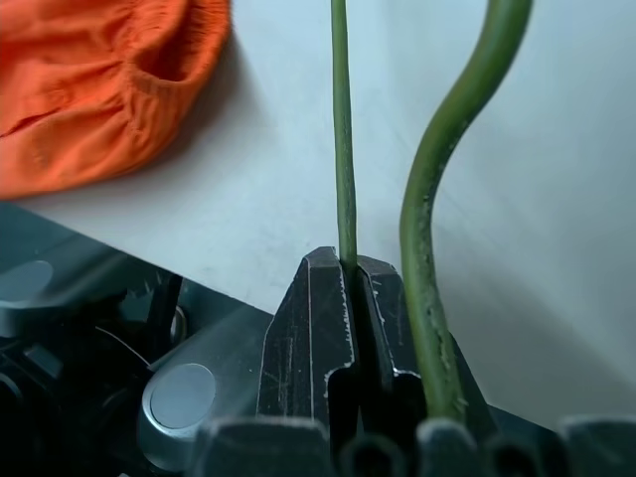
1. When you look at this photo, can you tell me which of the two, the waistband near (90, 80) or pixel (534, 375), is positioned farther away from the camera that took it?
the waistband near (90, 80)
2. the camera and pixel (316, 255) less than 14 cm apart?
yes
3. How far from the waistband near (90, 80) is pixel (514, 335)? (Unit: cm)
19.7 cm
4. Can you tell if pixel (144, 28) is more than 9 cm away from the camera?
yes
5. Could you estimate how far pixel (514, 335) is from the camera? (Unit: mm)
119 mm
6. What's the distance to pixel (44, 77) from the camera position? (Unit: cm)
18.8 cm
